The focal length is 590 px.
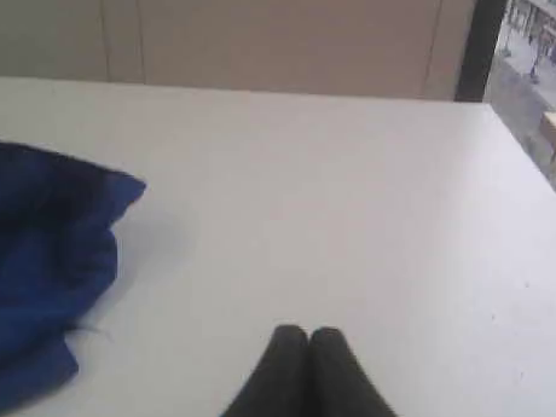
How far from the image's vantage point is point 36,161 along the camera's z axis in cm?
40.8

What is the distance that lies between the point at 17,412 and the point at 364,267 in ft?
0.795

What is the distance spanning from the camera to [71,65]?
2.728ft

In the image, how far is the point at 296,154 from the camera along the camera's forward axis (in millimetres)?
608

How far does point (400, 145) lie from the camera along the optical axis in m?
0.637

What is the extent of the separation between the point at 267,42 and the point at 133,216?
431 mm

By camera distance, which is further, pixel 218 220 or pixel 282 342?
pixel 218 220

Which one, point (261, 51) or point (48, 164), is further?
point (261, 51)

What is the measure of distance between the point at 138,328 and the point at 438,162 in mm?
360

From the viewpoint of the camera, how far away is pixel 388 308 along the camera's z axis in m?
0.403

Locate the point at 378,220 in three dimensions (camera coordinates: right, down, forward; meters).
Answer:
(0.085, 0.010, 0.500)

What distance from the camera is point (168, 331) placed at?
0.375 metres

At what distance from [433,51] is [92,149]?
20.21 inches

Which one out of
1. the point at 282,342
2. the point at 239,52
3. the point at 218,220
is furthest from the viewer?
the point at 239,52

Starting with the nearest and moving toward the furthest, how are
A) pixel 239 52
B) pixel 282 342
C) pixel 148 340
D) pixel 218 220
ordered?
pixel 282 342 → pixel 148 340 → pixel 218 220 → pixel 239 52

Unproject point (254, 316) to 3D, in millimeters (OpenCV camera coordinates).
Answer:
(-15, 71, 391)

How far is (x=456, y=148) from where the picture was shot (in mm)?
637

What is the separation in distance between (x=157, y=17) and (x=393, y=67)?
1.105ft

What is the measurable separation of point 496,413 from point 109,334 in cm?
23.3

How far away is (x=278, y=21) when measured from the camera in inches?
32.31

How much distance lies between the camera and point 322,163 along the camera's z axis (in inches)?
23.27

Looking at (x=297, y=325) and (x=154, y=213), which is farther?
(x=154, y=213)

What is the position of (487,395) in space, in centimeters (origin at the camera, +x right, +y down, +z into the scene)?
(12.1, 10.8, 33.9)
